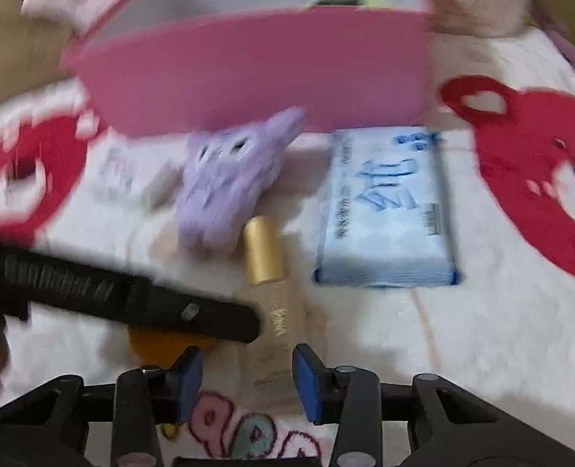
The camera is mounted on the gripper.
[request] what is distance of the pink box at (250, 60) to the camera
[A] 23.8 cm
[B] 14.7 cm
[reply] A
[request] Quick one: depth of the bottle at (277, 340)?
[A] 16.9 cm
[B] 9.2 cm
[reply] A
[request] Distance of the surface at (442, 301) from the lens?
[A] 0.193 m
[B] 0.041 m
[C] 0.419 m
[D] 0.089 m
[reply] A
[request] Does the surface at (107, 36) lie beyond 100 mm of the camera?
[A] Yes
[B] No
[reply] A
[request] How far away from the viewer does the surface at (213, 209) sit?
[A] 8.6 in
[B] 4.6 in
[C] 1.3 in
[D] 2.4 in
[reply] A
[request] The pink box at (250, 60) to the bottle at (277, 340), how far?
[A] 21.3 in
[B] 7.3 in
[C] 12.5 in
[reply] B
